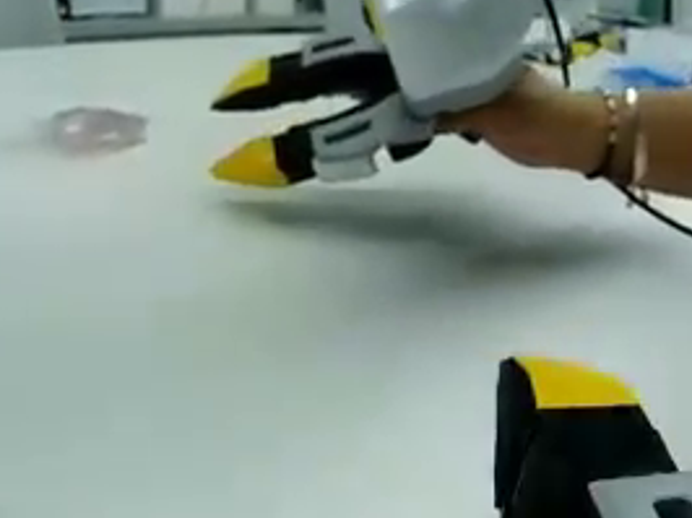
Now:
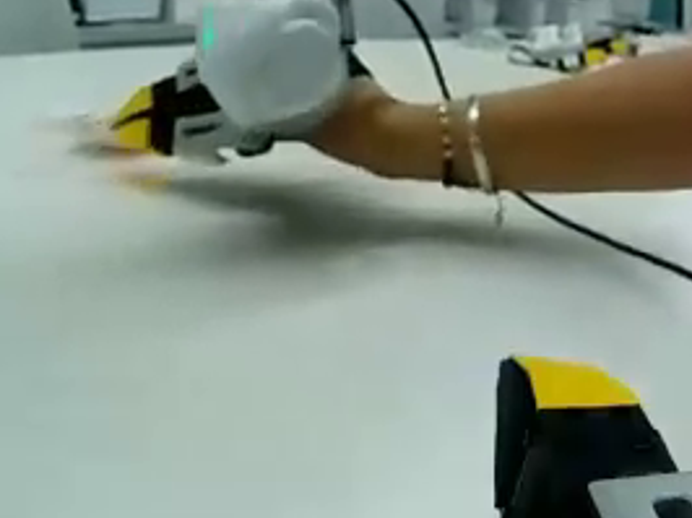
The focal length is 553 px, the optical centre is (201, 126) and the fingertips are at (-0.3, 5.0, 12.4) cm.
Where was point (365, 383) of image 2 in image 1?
[365, 393]
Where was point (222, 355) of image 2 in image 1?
[216, 363]
